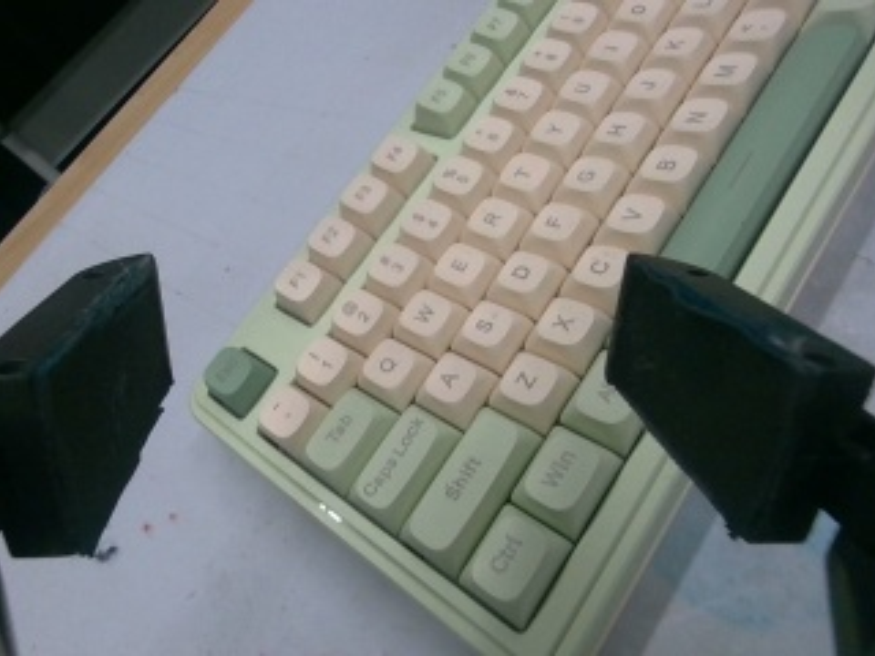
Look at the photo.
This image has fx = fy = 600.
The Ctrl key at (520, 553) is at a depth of 13.4 cm.
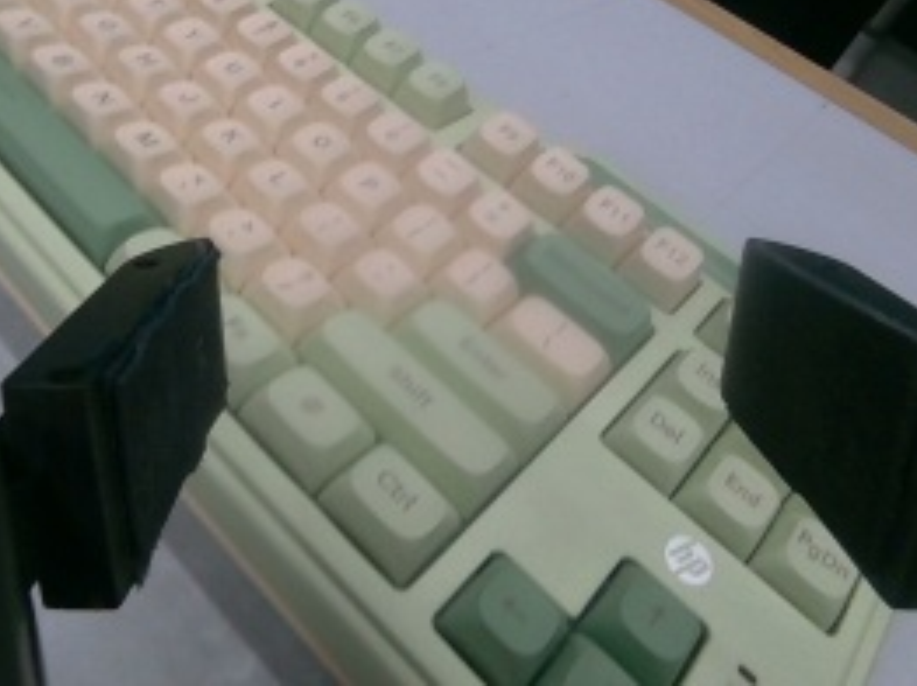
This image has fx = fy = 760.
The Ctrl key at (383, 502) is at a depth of 14.0 cm.
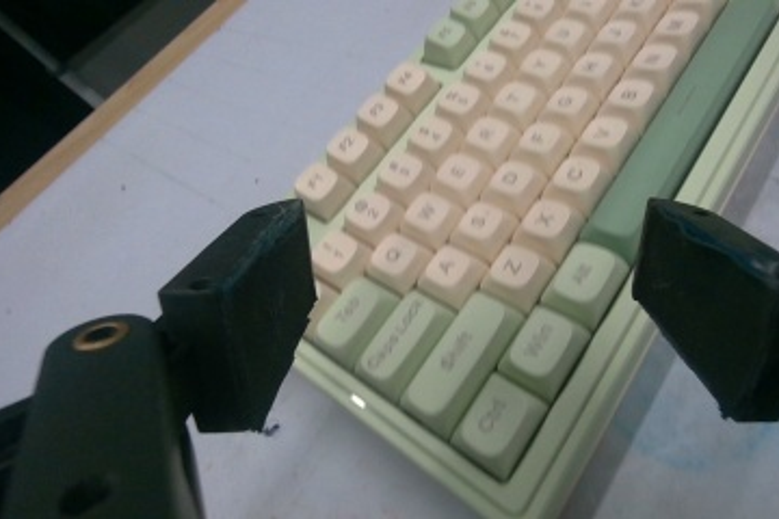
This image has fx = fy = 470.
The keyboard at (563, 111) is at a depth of 16.4 cm.
